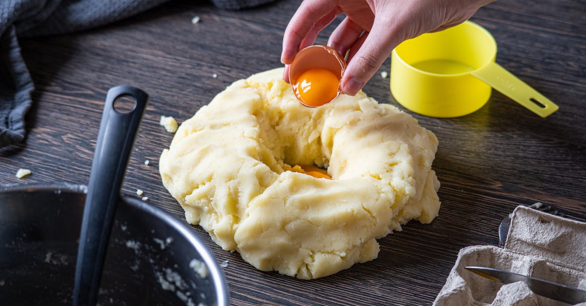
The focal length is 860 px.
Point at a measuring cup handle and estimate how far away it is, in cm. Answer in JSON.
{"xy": [515, 89], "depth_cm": 67.4}
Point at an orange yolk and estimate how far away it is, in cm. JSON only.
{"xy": [308, 171], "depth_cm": 65.8}
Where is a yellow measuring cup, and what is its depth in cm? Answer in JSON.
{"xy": [456, 73], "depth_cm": 68.3}
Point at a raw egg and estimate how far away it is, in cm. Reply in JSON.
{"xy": [316, 75], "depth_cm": 62.6}
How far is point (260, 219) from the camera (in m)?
0.574
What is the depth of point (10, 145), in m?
0.679
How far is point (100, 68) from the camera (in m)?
0.757
